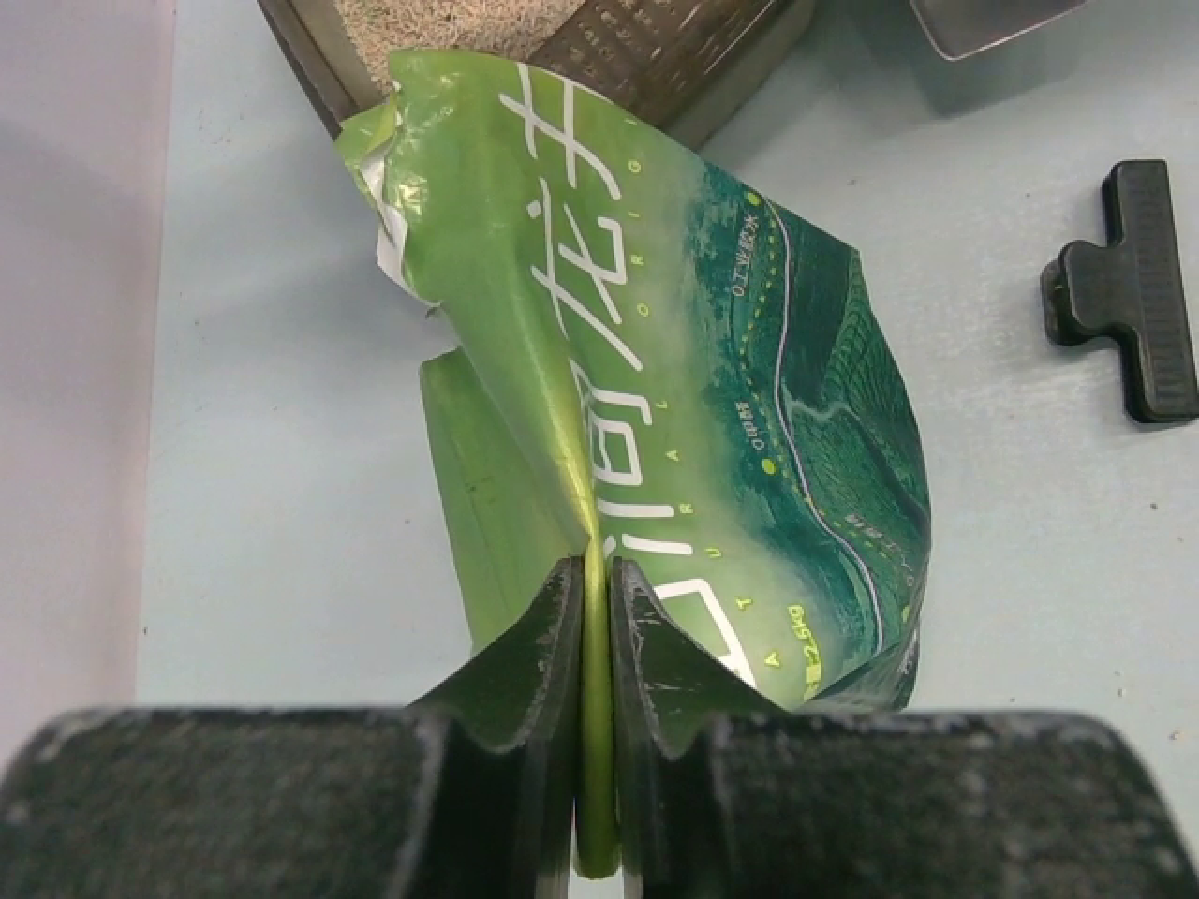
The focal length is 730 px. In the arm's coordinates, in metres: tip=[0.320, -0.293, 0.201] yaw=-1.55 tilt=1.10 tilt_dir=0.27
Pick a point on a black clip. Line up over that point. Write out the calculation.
Black clip: at (1117, 291)
Spot straight below the gripper: (596, 541)
Gap right in the picture: about 0.125 m
Gap up in the picture: about 0.094 m
Picture right, in the arm's axes = (cos(yaw), sin(yaw)) = (cos(-1.55), sin(-1.55)) = (0.021, -1.000)
Picture up, in the arm's axes = (-sin(yaw), cos(yaw)) = (1.000, 0.021)
Move = gap right * picture right + gap up * picture up = 0.125 * (0.021, -1.000) + 0.094 * (1.000, 0.021) = (0.097, -0.123) m
Goal = tip + move = (0.320, -0.293) + (0.097, -0.123) = (0.417, -0.416) m
Length of the move = sqrt(0.097^2 + (-0.123)^2) = 0.157 m
Lined up before moving (within 0.02 m)? 0.157 >= 0.02, so no
